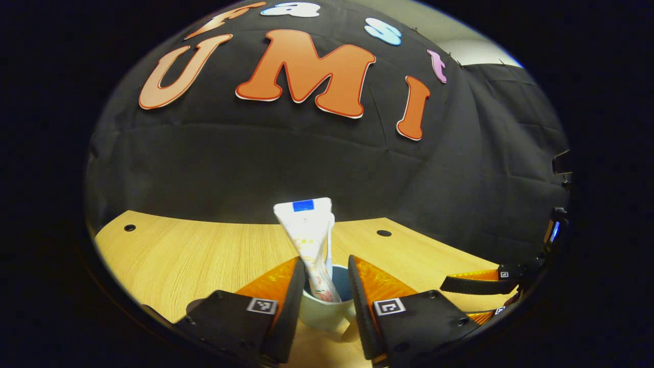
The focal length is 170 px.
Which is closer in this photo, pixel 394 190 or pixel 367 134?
pixel 367 134

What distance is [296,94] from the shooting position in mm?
362

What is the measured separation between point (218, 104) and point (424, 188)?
848 mm

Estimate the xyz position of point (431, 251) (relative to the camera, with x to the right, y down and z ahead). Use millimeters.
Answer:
(325, 223, 400)

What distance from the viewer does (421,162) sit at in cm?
60.5

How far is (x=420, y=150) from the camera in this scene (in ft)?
1.908

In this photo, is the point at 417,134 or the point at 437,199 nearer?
the point at 417,134

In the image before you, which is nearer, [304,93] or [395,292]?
[395,292]

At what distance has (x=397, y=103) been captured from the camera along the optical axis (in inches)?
18.63

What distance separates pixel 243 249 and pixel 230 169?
0.239m

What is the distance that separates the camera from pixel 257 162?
402 millimetres

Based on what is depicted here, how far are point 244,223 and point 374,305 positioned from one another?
0.491 m

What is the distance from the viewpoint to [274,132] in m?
0.387

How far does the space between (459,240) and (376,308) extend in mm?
717

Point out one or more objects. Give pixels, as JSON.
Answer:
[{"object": "cup", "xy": [322, 312]}, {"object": "coaster", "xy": [193, 305]}, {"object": "toothbrush", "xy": [329, 252]}]

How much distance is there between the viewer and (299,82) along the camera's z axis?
349 millimetres

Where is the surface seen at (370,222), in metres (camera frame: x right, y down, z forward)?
(0.171, 0.155, 0.623)

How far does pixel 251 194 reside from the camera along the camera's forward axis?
427 millimetres
